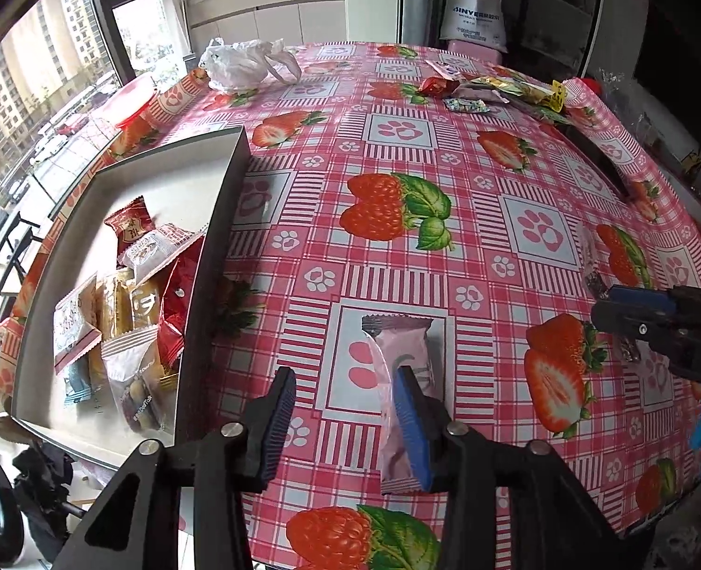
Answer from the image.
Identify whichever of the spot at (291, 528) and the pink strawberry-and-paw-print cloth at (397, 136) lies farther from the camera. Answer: the pink strawberry-and-paw-print cloth at (397, 136)
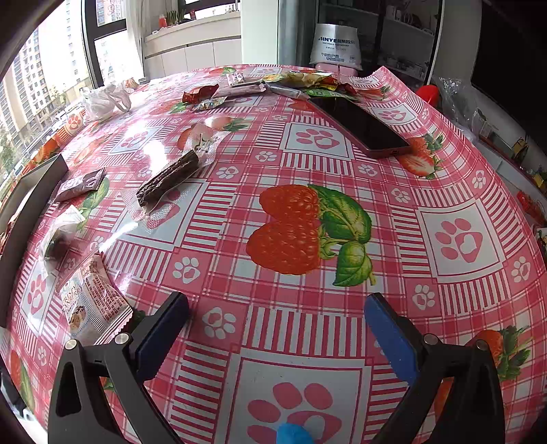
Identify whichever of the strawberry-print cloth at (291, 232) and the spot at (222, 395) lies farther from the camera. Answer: the strawberry-print cloth at (291, 232)
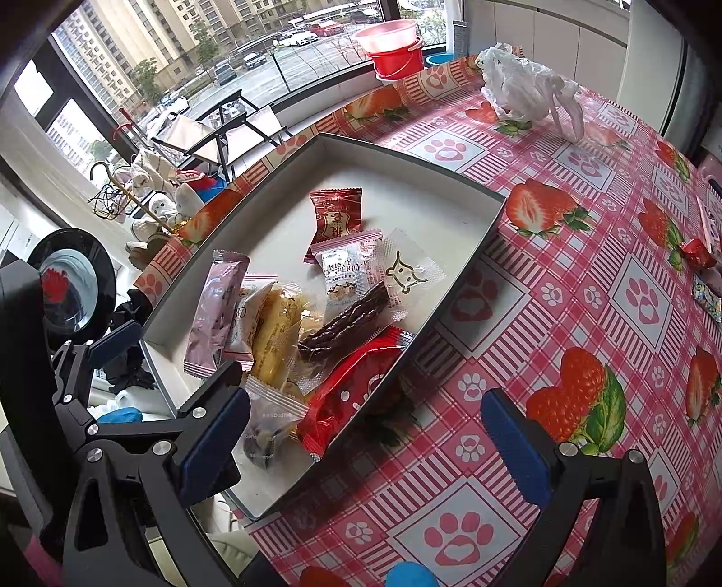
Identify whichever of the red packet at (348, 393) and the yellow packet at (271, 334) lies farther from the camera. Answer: the yellow packet
